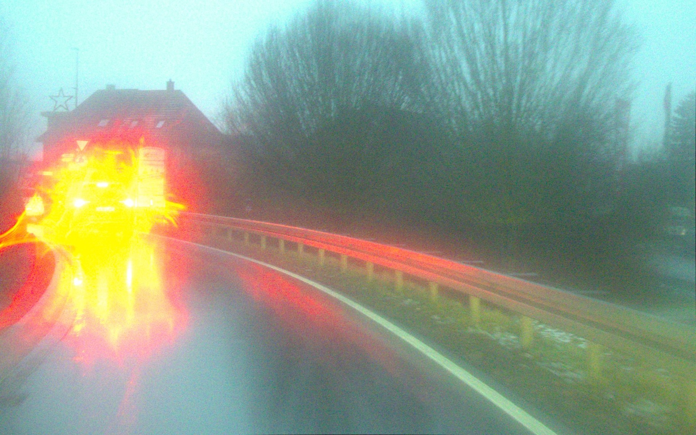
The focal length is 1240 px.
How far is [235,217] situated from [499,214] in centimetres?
2067

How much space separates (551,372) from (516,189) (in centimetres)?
1266

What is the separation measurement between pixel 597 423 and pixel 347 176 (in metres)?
26.7

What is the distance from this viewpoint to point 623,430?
8.30 m

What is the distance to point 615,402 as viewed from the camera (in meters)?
9.33

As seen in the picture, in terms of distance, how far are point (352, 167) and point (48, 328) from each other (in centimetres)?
2275

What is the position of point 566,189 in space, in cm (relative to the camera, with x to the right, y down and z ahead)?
(412, -44, 2318)

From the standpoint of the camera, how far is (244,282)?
43.0m

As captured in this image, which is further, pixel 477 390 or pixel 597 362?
pixel 597 362

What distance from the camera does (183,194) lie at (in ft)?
150

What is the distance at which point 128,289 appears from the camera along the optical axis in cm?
3536

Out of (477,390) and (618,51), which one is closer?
(477,390)

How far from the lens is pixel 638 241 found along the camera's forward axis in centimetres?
3656

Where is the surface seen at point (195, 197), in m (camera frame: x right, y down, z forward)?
(-5.17, -0.52, 42.70)

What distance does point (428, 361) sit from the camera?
1167 centimetres

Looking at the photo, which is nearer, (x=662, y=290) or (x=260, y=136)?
(x=260, y=136)

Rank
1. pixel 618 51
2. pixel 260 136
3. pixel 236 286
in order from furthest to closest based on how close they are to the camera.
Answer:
1. pixel 236 286
2. pixel 260 136
3. pixel 618 51

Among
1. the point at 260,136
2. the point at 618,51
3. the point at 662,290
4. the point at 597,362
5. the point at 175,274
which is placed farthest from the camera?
the point at 175,274

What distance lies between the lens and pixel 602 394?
374 inches

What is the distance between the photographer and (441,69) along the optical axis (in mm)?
22466

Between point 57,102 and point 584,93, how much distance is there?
42.7 meters

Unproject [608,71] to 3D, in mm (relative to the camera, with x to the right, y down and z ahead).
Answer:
(4718, -2516, 22272)

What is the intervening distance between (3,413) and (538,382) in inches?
168
